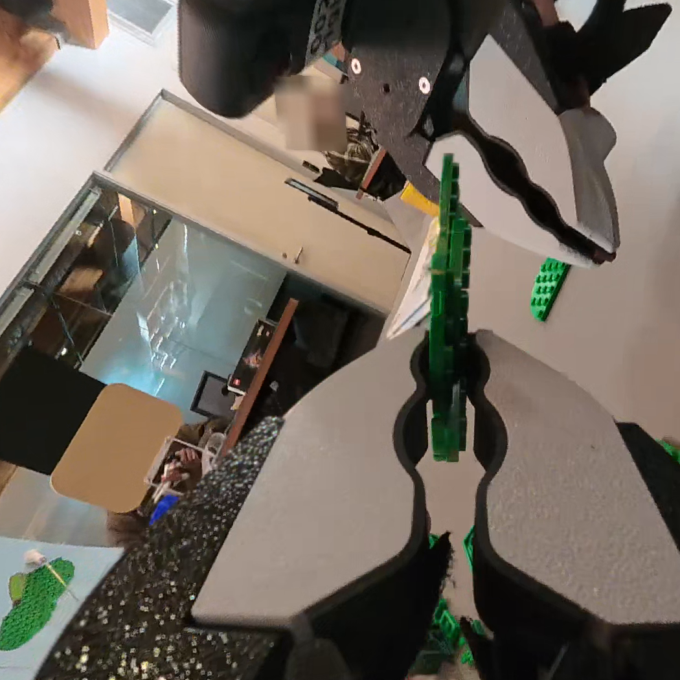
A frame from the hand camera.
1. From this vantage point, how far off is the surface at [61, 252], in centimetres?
416.4 cm
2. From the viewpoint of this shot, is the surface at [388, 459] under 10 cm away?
Yes
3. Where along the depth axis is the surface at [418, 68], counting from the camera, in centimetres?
22.2 cm
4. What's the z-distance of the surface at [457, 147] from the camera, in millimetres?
227 mm
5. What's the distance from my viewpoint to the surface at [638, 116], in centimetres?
29.4 cm
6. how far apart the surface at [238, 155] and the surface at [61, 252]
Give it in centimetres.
155.5 cm
